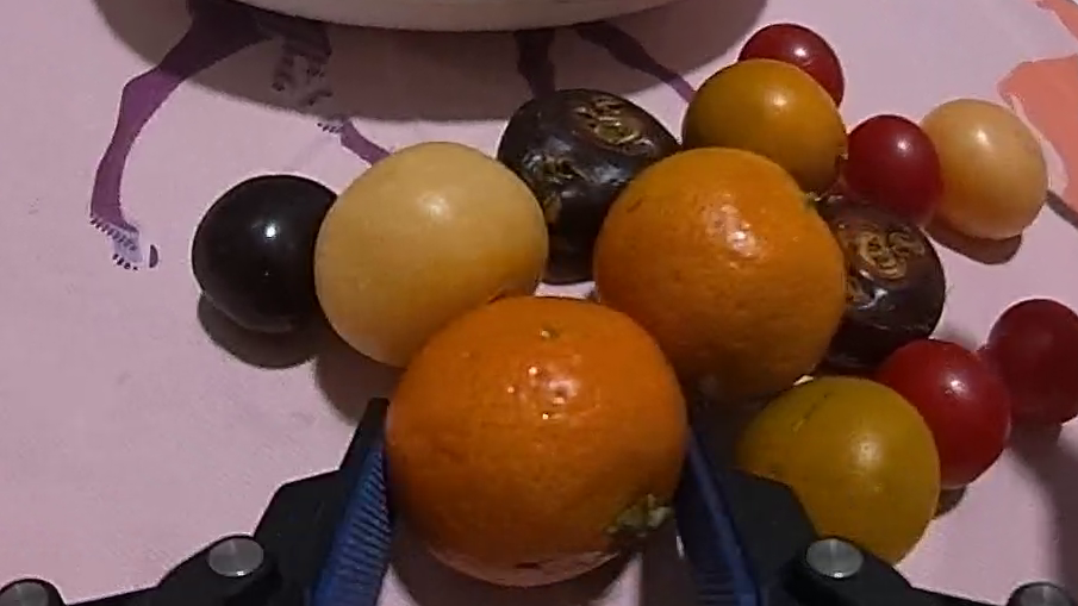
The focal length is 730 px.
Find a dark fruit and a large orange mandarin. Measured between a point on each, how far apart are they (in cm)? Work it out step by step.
Dark fruit: at (255, 242), depth ≈ 12.5 cm
Large orange mandarin: at (540, 424), depth ≈ 9.3 cm
Difference across the image ≈ 5.6 cm
Depth difference = 12.5 − 9.3 = 3.2 cm
Total distance = √(difference across the image² + depth difference²) = √(5.6² + 3.2²) = 6.4 cm
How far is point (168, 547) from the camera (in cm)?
10.9
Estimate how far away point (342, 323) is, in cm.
11.6
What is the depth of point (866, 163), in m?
0.16
